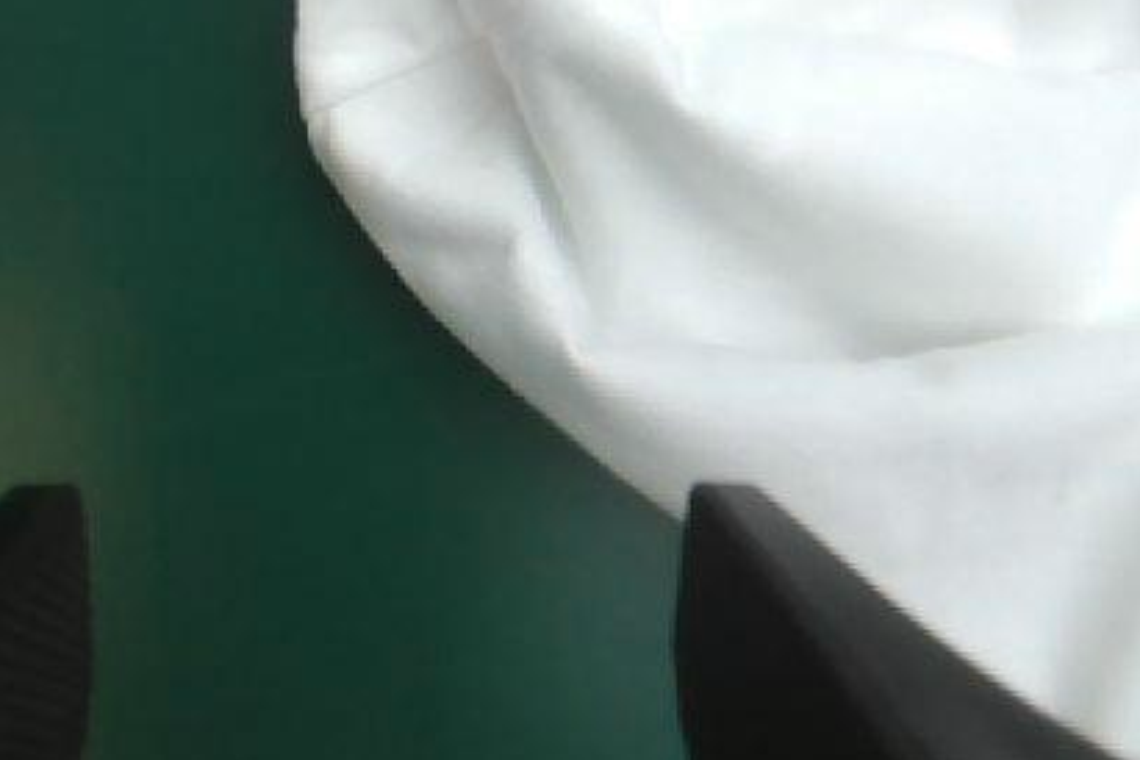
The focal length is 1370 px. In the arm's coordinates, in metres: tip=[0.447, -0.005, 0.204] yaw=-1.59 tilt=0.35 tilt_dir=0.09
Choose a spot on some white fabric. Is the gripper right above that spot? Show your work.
White fabric: at (789, 37)
Spot straight below the gripper: (416, 393)
Offset right in the picture: about 0.063 m
Offset up in the picture: about 0.058 m
Picture right, in the arm's axes = (cos(yaw), sin(yaw)) = (cos(-1.59), sin(-1.59)) = (-0.019, -1.000)
Picture up, in the arm's axes = (-sin(yaw), cos(yaw)) = (1.000, -0.019)
Move = offset right * picture right + offset up * picture up = 0.063 * (-0.019, -1.000) + 0.058 * (1.000, -0.019) = (0.057, -0.064) m
Goal = tip + move = (0.447, -0.005) + (0.057, -0.064) = (0.504, -0.069) m
Distance to move = sqrt(0.057^2 + (-0.064)^2) = 0.086 m
Lined up (within 0.02 m)? 0.086 >= 0.02, so no
